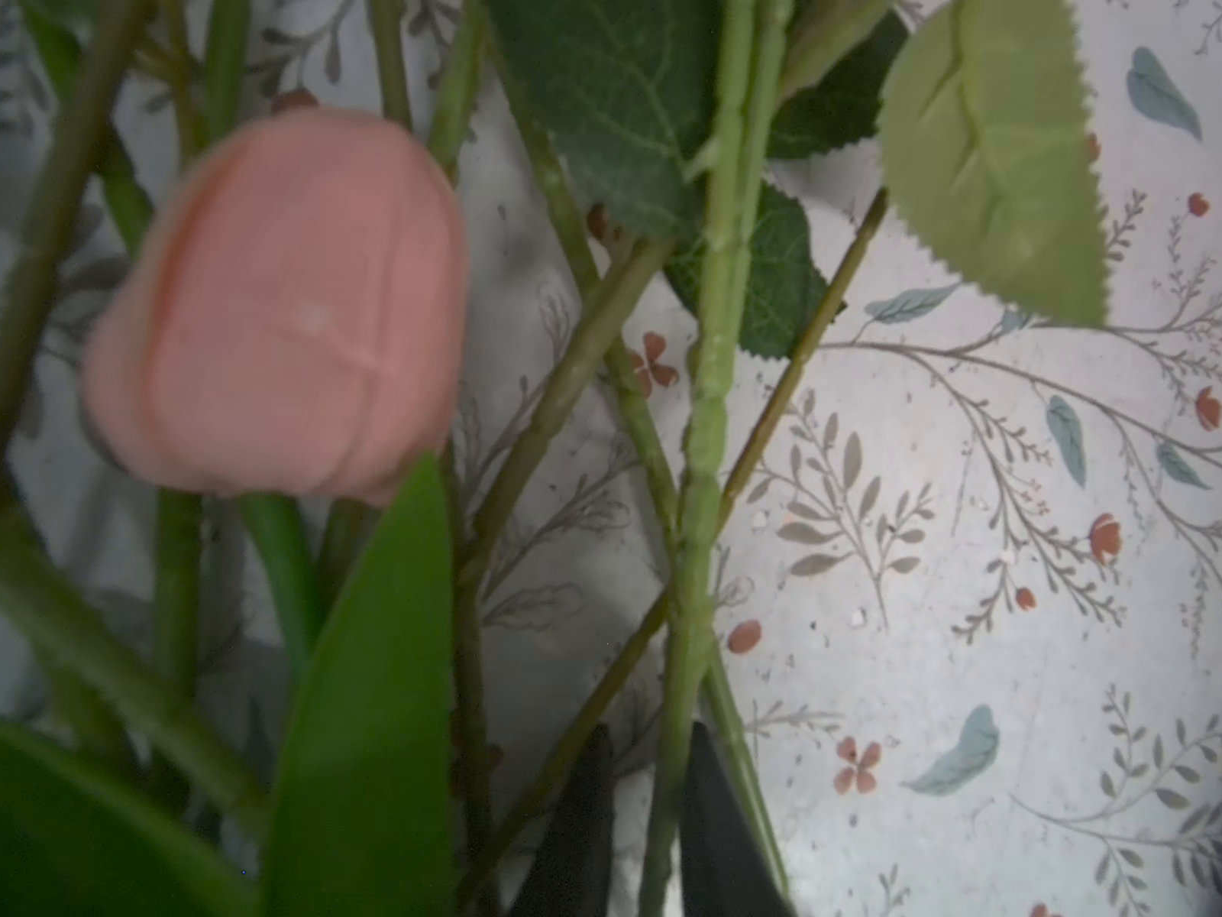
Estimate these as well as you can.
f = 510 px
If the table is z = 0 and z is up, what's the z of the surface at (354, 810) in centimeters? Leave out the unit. 3.4
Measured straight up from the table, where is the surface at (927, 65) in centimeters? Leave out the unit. 4.5
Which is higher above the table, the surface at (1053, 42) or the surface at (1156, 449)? surface at (1053, 42)
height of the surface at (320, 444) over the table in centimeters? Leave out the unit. 4.1
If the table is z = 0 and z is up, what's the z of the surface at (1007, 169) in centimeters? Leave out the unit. 4.5
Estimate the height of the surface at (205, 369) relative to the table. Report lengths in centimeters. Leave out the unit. 4.3
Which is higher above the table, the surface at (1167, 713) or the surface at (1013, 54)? surface at (1013, 54)
